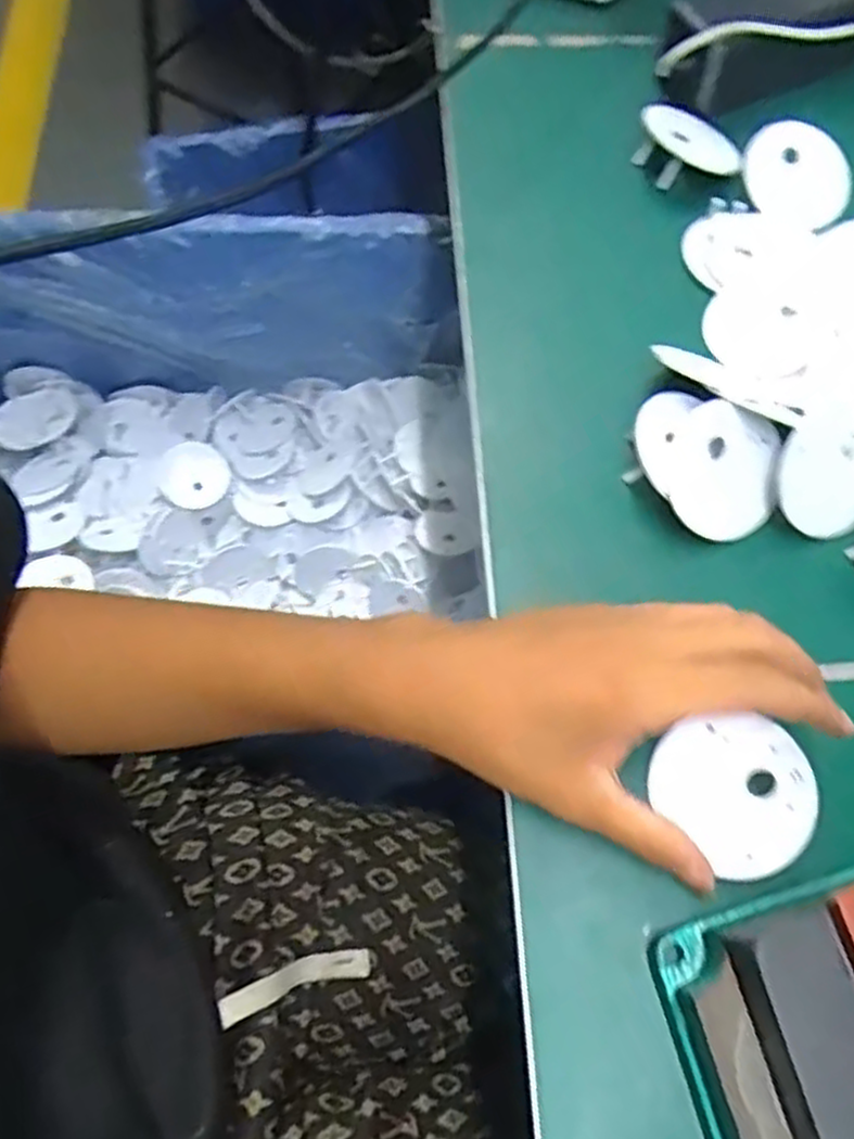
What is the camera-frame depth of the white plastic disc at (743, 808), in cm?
32.6
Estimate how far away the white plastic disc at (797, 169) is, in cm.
47.1
